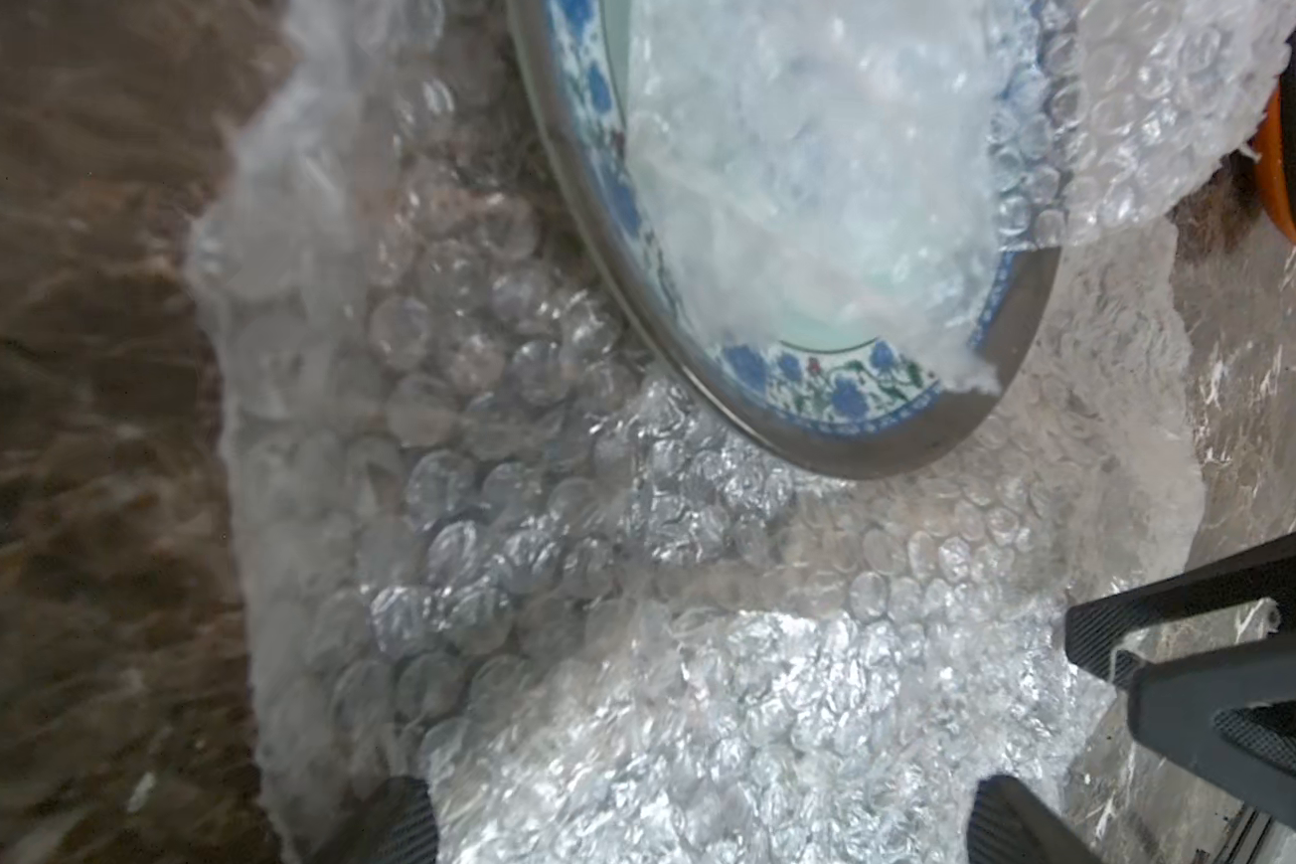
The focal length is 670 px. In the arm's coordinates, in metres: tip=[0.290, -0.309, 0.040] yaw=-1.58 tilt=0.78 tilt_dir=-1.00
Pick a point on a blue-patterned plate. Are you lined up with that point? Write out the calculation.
Blue-patterned plate: pixel (839, 404)
Spot straight below the gripper: (595, 734)
Error right in the image ≈ 0.051 m
Error up in the image ≈ 0.052 m
Image right, in the arm's axes = (cos(yaw), sin(yaw)) = (cos(-1.58), sin(-1.58)) = (-0.009, -1.000)
Image up, in the arm's axes = (-sin(yaw), cos(yaw)) = (1.000, -0.009)
Move = error right × image right + error up × image up = 0.051 × (-0.009, -1.000) + 0.052 × (1.000, -0.009) = (0.052, -0.051) m
Goal = tip + move = (0.290, -0.309) + (0.052, -0.051) = (0.342, -0.360) m
Distance to move = √(0.052² + (-0.051)²) = 0.073 m
Lined up (within 0.02 m)? 0.073 ≥ 0.02, so no
